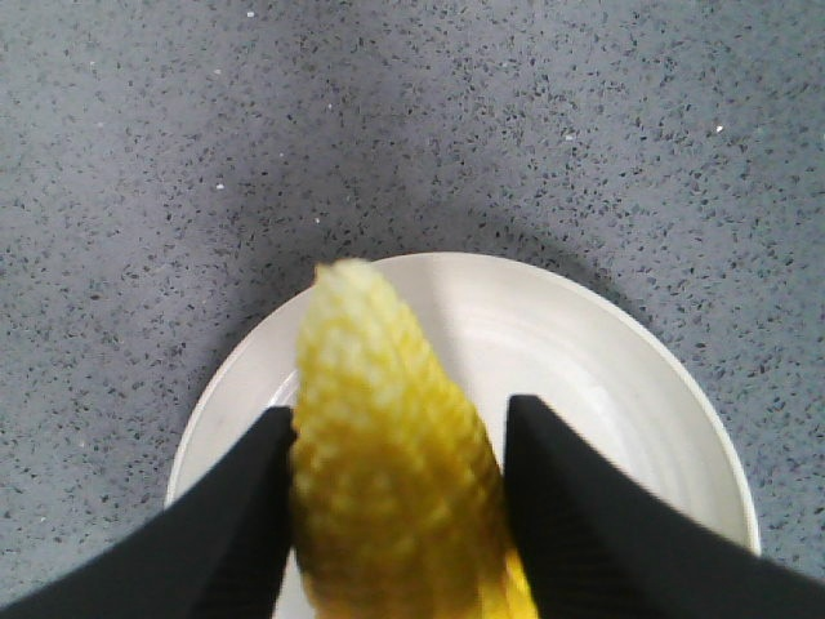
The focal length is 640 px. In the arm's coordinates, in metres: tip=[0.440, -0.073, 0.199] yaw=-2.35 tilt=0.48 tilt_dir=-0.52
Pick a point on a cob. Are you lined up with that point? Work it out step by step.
Cob: pixel (387, 437)
Going straight down, the gripper lands at: (399, 441)
Error right in the image ≈ 0.001 m
Error up in the image ≈ 0.004 m
Image right, in the arm's axes = (cos(yaw), sin(yaw)) = (cos(-2.35), sin(-2.35)) = (-0.703, -0.711)
Image up, in the arm's axes = (-sin(yaw), cos(yaw)) = (0.711, -0.703)
Move = error right × image right + error up × image up = 0.001 × (-0.703, -0.711) + 0.004 × (0.711, -0.703) = (0.002, -0.004) m
Target = tip + move = (0.440, -0.073) + (0.002, -0.004) = (0.442, -0.077) m
Length of the move = √(0.002² + (-0.004)²) = 0.004 m
Lined up (within 0.02 m)? 0.004 < 0.02, so yes
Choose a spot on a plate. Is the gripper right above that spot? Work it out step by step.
Plate: pixel (580, 350)
Going straight down, the gripper lands at: (399, 441)
Error right in the image ≈ 0.053 m
Error up in the image ≈ 0.015 m
Image right, in the arm's axes = (cos(yaw), sin(yaw)) = (cos(-2.35), sin(-2.35)) = (-0.703, -0.711)
Image up, in the arm's axes = (-sin(yaw), cos(yaw)) = (0.711, -0.703)
Move = error right × image right + error up × image up = 0.053 × (-0.703, -0.711) + 0.015 × (0.711, -0.703) = (-0.027, -0.048) m
Target = tip + move = (0.440, -0.073) + (-0.027, -0.048) = (0.413, -0.121) m
Length of the move = √((-0.027)² + (-0.048)²) = 0.055 m
Lined up (within 0.02 m)? 0.055 ≥ 0.02, so no
